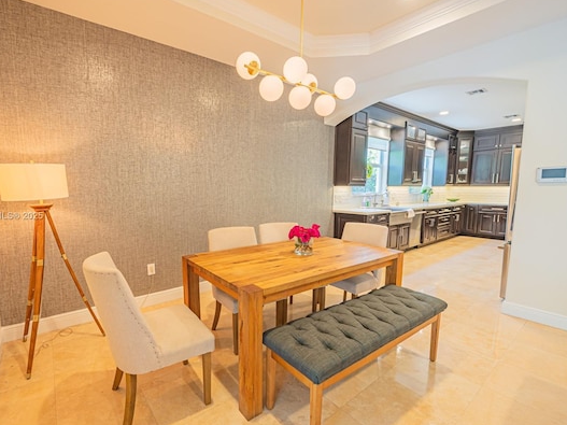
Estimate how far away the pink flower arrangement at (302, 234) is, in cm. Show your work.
Opposite edges: (288, 235), (320, 233)
Physical span ≈ 24.9 cm
Apparent span = √((320 - 288)² + (235 - 233)²) = 32 px
Focal length ≈ 280 px
Distance from the camera = focal length · physical span / apparent span = 280 · 24.9 / 32 = 217.9 cm
